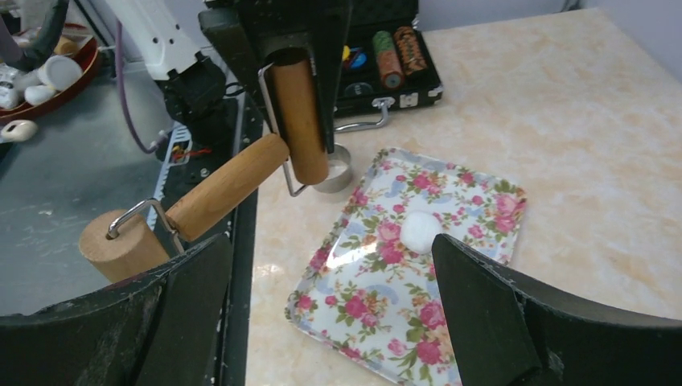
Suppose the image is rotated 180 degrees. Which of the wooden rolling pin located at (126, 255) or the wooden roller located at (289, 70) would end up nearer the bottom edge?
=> the wooden roller
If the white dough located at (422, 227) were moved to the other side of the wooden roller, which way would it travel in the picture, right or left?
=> left
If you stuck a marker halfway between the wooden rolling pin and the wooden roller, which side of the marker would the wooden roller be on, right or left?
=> right
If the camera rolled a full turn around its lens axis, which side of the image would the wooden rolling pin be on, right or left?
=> left
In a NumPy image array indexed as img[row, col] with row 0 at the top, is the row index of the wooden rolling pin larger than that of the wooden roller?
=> yes
